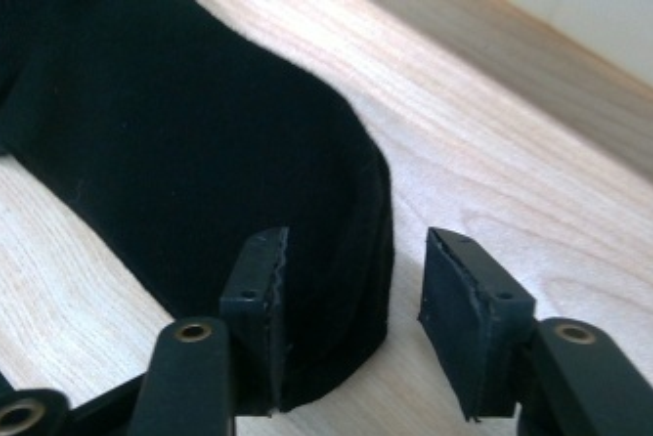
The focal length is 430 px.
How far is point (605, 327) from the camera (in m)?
0.116
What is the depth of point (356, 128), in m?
0.137
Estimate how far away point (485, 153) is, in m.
0.131
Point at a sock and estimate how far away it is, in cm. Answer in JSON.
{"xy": [192, 141], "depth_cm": 13.1}
